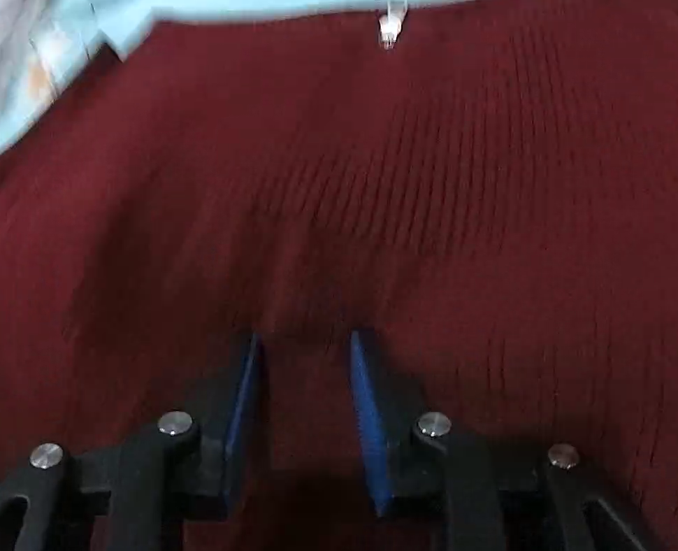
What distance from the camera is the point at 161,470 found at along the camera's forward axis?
0.07 metres

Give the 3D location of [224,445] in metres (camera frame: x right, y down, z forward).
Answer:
(-0.021, 0.033, 0.076)

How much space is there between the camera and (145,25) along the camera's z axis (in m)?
0.25

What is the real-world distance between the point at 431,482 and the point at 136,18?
351 mm

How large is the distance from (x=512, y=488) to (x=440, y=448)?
16 mm

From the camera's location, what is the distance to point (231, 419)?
0.08m

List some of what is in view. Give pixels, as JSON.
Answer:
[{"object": "small white tag", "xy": [389, 28]}]

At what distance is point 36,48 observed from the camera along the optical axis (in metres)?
0.35

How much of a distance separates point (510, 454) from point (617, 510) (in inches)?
1.00

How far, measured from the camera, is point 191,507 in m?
0.07

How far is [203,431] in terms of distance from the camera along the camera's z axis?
0.08m

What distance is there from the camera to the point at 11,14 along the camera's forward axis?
0.32 metres

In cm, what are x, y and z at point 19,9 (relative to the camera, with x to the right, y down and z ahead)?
(-37.4, -30.8, 32.8)

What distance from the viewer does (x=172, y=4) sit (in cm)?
24.8
